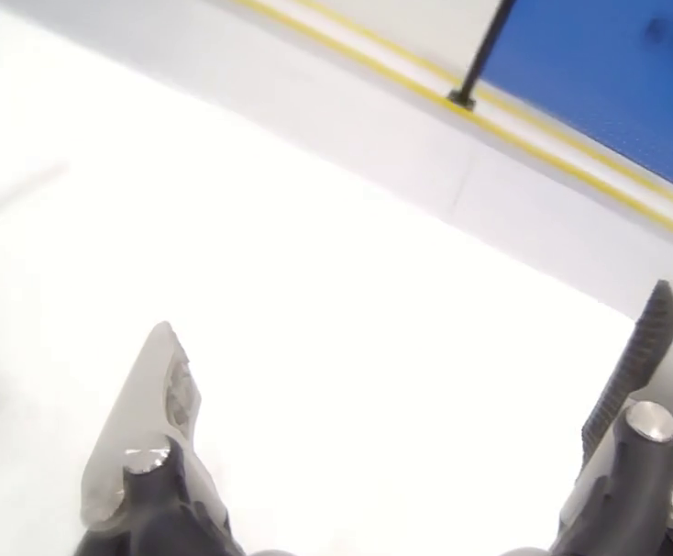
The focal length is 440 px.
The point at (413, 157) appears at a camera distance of 64.9 in.
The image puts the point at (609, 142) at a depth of 73.6 in.
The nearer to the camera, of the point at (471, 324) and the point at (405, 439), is the point at (405, 439).
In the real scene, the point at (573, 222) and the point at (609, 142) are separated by 22.6 in, point to point.
